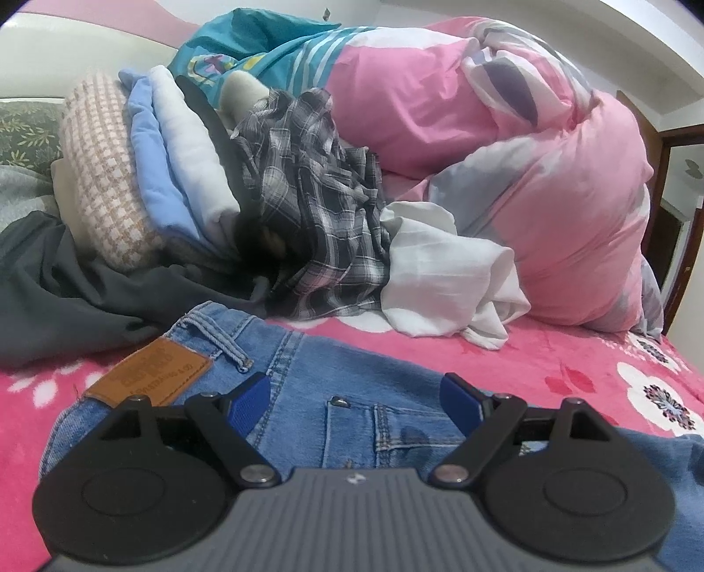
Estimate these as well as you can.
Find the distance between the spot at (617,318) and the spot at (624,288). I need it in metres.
0.069 m
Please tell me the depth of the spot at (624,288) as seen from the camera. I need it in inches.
19.1 in
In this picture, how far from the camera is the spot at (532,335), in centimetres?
44.6 cm
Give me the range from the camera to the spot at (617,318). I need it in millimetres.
516 mm
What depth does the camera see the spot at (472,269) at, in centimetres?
35.5 cm
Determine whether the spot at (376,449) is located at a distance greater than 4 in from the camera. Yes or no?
Yes
